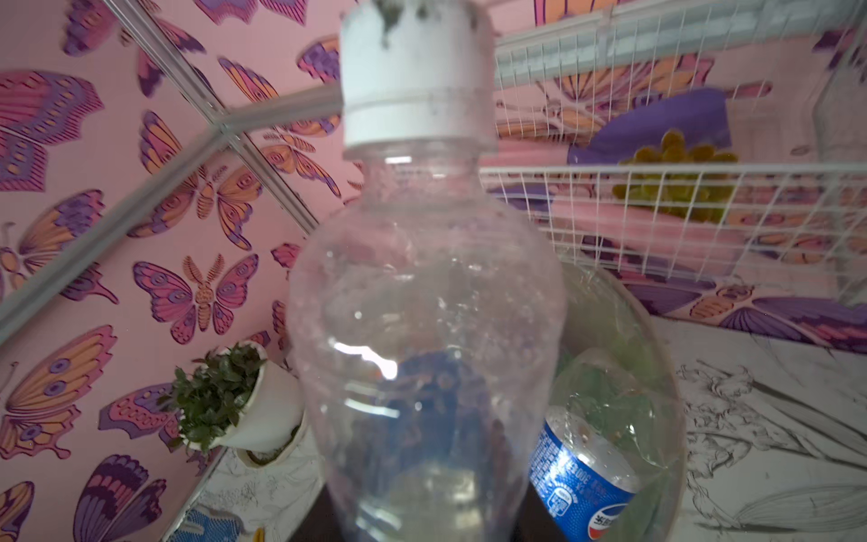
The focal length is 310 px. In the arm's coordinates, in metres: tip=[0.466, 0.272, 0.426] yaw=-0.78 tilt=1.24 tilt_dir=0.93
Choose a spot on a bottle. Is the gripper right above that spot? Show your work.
Bottle: at (444, 441)
Going straight down, the gripper lands at: (550, 538)
Error right in the image: about 0.016 m, ignoring height (the point only appears left of the landing spot because of the viewpoint)
Error up in the image: about -0.010 m, ignoring height (the point only appears above the landing spot because of the viewpoint)
Image right, in the arm's axes = (cos(yaw), sin(yaw)) = (cos(-0.78), sin(-0.78)) = (0.711, -0.703)
Image up, in the arm's axes = (-sin(yaw), cos(yaw)) = (0.703, 0.711)
Move = error right * image right + error up * image up = 0.016 * (0.711, -0.703) + (-0.010) * (0.703, 0.711) = (0.004, -0.018) m
Target = tip + move = (0.466, 0.272) + (0.004, -0.018) = (0.470, 0.254) m
Distance to move = sqrt(0.004^2 + (-0.018)^2) = 0.018 m
Lined up (within 0.02 m)? 0.018 < 0.02, so yes
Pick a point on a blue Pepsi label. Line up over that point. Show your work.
Blue Pepsi label: at (585, 503)
Going straight down, the gripper lands at: (550, 538)
Error right in the image: about 0.043 m
Error up in the image: about -0.004 m
Image right, in the arm's axes = (cos(yaw), sin(yaw)) = (cos(-0.78), sin(-0.78)) = (0.711, -0.703)
Image up, in the arm's axes = (-sin(yaw), cos(yaw)) = (0.703, 0.711)
Move = error right * image right + error up * image up = 0.043 * (0.711, -0.703) + (-0.004) * (0.703, 0.711) = (0.028, -0.033) m
Target = tip + move = (0.466, 0.272) + (0.028, -0.033) = (0.494, 0.239) m
Distance to move = sqrt(0.028^2 + (-0.033)^2) = 0.043 m
Lined up before the move (within 0.02 m)? 0.043 >= 0.02, so no
